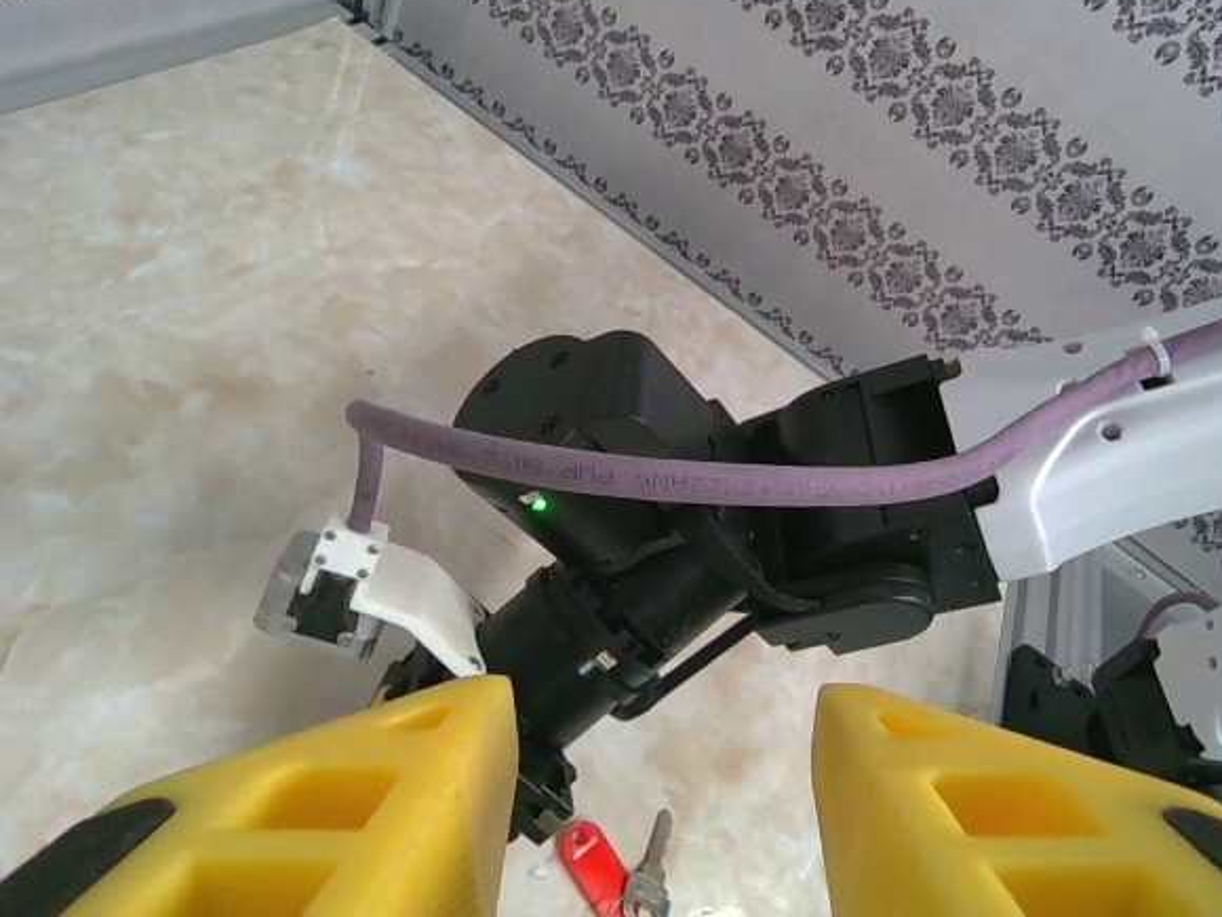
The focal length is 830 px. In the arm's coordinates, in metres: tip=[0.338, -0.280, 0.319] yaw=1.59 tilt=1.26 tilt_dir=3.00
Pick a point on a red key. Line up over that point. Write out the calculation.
Red key: pixel (586, 852)
Spot straight below the gripper: below the picture
Error right in the picture: about 0.107 m
Error up in the picture: about 0.077 m
Picture right, in the arm's axes = (cos(yaw), sin(yaw)) = (cos(1.59), sin(1.59)) = (-0.019, 1.000)
Picture up, in the arm's axes = (-sin(yaw), cos(yaw)) = (-1.000, -0.019)
Move = error right * picture right + error up * picture up = 0.107 * (-0.019, 1.000) + 0.077 * (-1.000, -0.019) = (-0.079, 0.106) m
Target = tip + move = (0.338, -0.280) + (-0.079, 0.106) = (0.259, -0.174) m
Length of the move = sqrt((-0.079)^2 + 0.106^2) = 0.132 m
Already lined up (within 0.02 m)? 0.132 >= 0.02, so no
